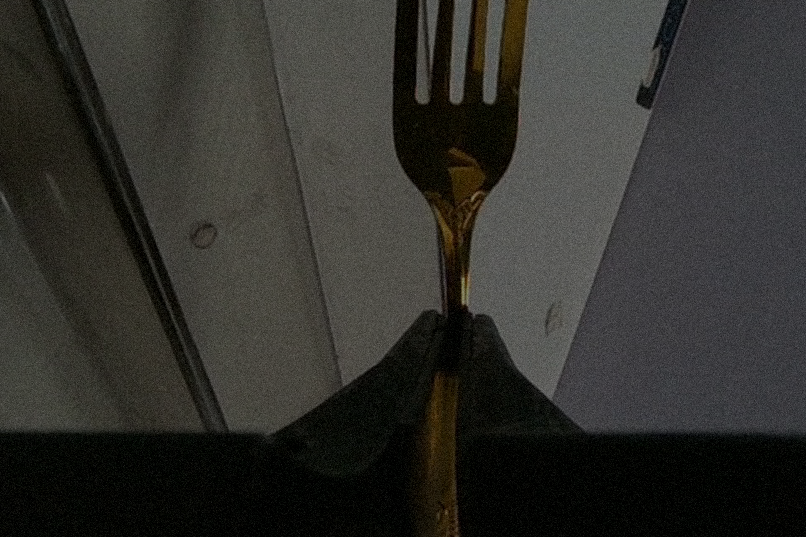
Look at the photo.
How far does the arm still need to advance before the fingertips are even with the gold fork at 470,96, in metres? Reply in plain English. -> The gripper's remaining advance to be level with the gold fork at 470,96 is 0.022 m.
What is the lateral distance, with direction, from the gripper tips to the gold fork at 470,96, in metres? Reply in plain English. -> The left/right displacement of the gold fork at 470,96 relative to the tool tip is 0.004 m right.
